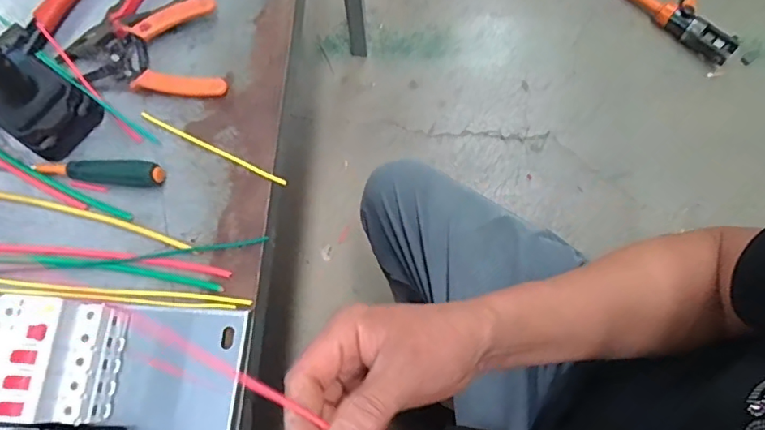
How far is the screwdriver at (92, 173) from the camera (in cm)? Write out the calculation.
Edges: (34, 169), (166, 174)
Real span parallel to the image plane ≈ 12.5 cm
Apparent span = √((166 − 34)² + (174 − 169)²) = 132 px
Focal length ≈ 510 px
Distance from the camera = focal length × real span / apparent span = 510 × 12.5 / 132 = 48.3 cm
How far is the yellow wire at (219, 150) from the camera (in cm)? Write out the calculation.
Edges: (140, 113), (287, 185)
Real span parallel to the image plane ≈ 16.0 cm
Apparent span = √((287 − 140)² + (185 − 113)²) = 164 px
Distance from the camera = focal length × real span / apparent span = 510 × 16.0 / 164 = 49.8 cm
